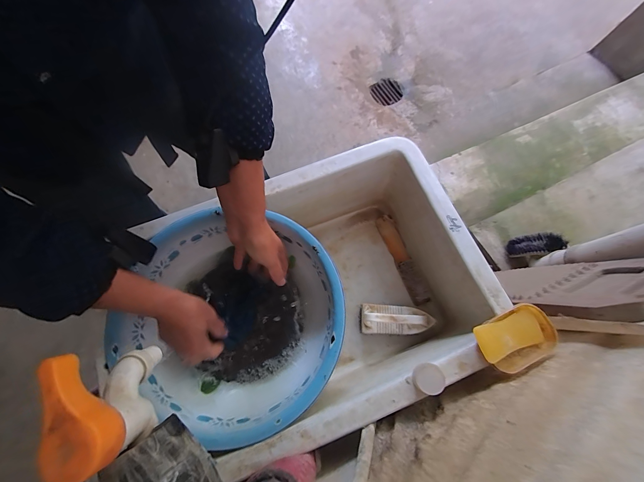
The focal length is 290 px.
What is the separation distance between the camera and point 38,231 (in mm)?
303

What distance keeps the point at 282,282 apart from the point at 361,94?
1367 millimetres

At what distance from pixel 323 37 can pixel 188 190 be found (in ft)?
3.873

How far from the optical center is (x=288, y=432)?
1.312 feet

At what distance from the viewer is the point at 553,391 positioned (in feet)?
1.064

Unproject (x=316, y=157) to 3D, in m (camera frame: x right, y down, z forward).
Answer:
(-0.027, -0.396, 1.388)

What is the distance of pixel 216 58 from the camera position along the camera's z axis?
0.295m

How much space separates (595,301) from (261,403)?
21.58 inches

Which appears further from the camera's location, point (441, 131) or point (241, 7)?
point (441, 131)

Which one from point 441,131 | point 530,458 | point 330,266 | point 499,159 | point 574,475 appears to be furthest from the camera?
point 441,131

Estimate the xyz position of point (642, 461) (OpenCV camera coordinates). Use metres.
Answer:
(0.219, 0.150, 0.199)

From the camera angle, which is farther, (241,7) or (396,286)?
(396,286)

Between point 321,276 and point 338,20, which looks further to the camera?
point 338,20

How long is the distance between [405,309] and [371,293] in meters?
0.078

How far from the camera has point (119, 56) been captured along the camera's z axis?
1.012 ft

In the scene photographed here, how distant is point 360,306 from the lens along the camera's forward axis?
625mm

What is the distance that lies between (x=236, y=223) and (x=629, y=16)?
2.421m

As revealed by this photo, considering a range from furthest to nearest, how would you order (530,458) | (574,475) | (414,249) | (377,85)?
(377,85)
(414,249)
(530,458)
(574,475)

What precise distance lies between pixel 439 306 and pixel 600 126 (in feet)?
4.377

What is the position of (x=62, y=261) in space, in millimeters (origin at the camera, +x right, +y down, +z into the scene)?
(-278, 22, 314)

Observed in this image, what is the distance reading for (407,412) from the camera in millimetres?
429

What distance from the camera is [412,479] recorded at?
0.287 meters

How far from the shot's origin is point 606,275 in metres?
0.524
